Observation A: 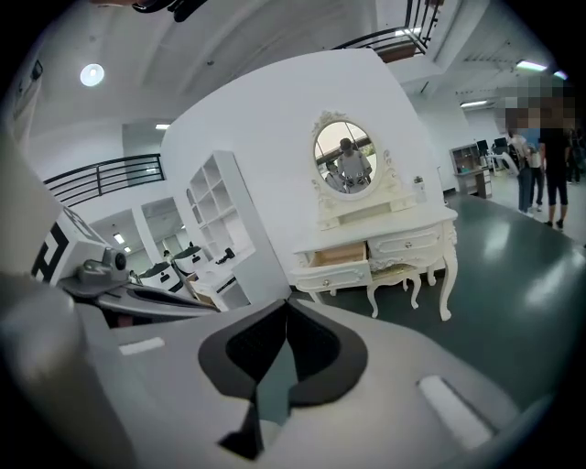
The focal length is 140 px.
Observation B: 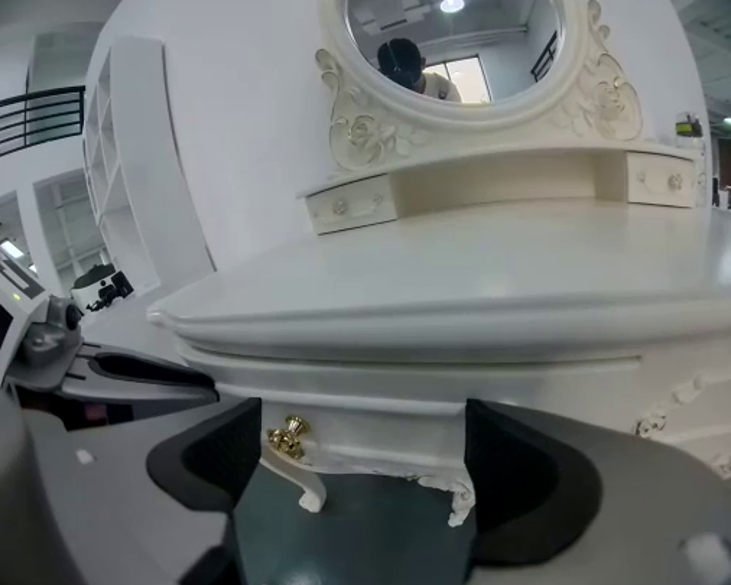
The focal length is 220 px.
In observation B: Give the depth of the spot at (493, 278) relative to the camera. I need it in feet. About 0.3 feet.
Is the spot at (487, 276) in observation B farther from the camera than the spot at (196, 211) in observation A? Nope.
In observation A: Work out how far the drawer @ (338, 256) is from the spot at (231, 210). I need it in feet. About 3.7 feet.
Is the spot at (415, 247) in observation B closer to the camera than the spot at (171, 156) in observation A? Yep.
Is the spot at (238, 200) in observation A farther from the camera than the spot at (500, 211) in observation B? Yep.
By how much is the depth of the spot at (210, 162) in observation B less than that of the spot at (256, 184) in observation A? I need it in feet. 2.6 feet.
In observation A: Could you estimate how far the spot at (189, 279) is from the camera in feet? About 5.8 feet.
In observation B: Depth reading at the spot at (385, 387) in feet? About 0.3 feet.
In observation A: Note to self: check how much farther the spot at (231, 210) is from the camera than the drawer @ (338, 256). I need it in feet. About 1.7 feet.
